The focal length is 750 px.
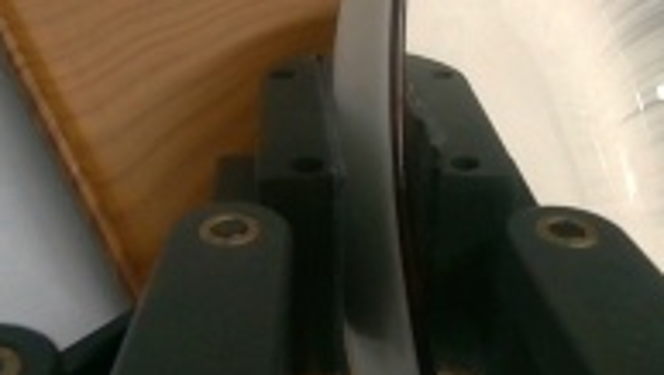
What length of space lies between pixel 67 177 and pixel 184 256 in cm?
6.0

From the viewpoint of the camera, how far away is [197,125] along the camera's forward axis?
148mm

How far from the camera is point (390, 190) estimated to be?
8.4 centimetres

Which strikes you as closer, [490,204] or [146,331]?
[146,331]

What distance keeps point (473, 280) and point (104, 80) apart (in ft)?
0.283

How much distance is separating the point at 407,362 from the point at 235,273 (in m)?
0.023

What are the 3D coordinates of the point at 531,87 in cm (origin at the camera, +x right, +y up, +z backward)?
(4.8, 2.4, -18.1)

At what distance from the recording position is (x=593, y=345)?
0.205 ft

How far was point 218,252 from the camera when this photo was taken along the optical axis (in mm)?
75

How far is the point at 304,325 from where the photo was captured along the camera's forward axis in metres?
0.089

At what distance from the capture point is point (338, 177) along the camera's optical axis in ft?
0.287

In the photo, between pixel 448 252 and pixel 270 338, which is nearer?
pixel 270 338

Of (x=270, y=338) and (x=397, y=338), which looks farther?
(x=397, y=338)

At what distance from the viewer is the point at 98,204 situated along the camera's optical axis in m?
0.125

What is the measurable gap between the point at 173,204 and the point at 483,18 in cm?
8.1

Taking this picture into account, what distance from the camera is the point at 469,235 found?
3.34 inches

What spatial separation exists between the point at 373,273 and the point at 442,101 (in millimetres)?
26

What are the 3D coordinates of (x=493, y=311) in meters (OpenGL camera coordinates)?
(0.017, -0.013, -0.083)

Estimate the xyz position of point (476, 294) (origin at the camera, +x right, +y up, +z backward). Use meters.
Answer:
(0.016, -0.012, -0.086)

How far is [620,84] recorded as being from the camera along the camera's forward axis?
0.644 ft

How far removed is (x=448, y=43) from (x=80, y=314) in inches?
3.64
